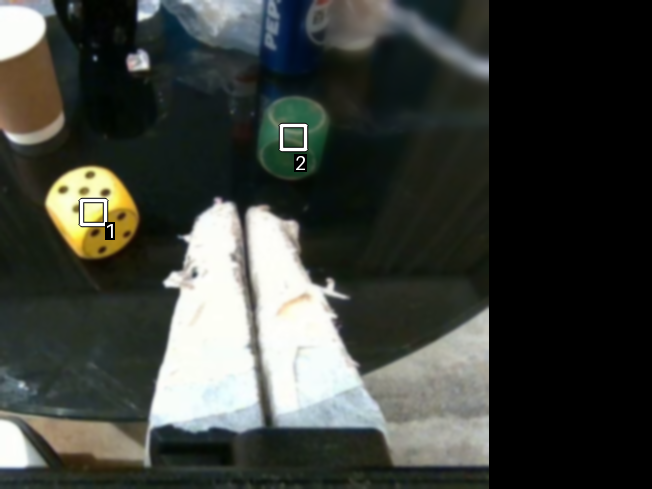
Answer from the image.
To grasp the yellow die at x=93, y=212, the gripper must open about 2.2 inches.
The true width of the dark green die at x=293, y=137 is 2.0 inches.
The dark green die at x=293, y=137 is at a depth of 13.0 inches.
